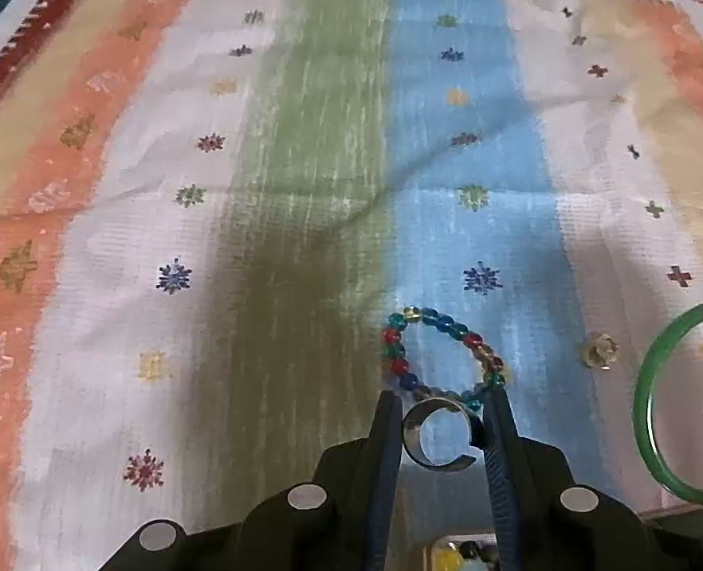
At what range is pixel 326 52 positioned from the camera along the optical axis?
15.49 inches

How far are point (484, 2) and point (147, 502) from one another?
524 millimetres

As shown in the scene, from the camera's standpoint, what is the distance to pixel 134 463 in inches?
8.85

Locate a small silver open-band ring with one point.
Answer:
[437, 436]

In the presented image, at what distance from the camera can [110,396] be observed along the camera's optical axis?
24.4cm

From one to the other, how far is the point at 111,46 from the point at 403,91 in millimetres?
309

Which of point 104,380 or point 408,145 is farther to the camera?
point 408,145

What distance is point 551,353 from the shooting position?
0.257 meters

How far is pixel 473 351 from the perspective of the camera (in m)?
0.261

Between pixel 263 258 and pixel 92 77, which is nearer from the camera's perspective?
pixel 263 258

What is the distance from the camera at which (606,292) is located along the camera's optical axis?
27.3cm

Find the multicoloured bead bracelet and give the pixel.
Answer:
(441, 353)

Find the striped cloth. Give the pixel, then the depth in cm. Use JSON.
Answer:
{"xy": [306, 146], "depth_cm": 33.7}

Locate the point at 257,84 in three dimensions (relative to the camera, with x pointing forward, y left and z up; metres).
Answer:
(0.372, 0.082, 0.162)

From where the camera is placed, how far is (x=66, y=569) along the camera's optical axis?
192 millimetres

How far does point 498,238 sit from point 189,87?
0.280 m

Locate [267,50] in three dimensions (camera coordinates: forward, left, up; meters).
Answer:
(0.396, 0.081, 0.206)

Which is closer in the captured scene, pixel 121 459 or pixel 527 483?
pixel 527 483

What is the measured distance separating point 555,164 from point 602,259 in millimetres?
82

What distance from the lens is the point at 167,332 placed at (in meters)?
0.264
